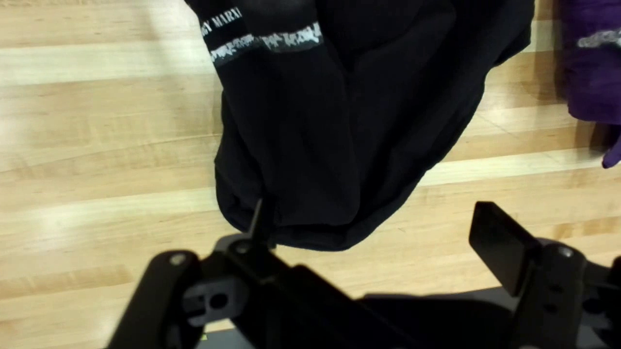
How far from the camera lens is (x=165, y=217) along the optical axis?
1.097 feet

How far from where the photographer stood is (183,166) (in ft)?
1.029

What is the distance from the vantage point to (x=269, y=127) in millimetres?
240

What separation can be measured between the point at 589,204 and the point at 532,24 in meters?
0.242

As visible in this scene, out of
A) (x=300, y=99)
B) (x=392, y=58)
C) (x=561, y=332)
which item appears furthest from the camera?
(x=392, y=58)

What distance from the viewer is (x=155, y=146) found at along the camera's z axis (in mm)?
302

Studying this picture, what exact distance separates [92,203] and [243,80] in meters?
0.191

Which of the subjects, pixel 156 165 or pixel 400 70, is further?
pixel 156 165

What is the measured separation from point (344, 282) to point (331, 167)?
0.702 feet

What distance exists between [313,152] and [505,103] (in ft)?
0.697

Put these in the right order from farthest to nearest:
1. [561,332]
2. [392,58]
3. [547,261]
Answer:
[392,58], [547,261], [561,332]

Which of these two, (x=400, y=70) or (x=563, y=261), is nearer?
(x=563, y=261)

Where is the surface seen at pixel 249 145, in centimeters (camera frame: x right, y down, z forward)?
(-4.3, -2.0, 24.6)

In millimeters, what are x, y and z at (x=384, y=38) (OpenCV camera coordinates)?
(48, -90, 233)

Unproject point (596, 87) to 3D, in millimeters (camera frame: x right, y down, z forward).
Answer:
(232, -71, 289)

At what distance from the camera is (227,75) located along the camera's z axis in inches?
9.41

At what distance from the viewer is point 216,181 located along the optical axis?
32.5 centimetres

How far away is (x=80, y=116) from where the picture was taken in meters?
0.281

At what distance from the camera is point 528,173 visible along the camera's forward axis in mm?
378

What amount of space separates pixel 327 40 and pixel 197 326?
0.177m

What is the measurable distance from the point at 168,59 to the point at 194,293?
221 mm

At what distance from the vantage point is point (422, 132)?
0.910ft

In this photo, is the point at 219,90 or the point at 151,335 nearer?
the point at 151,335
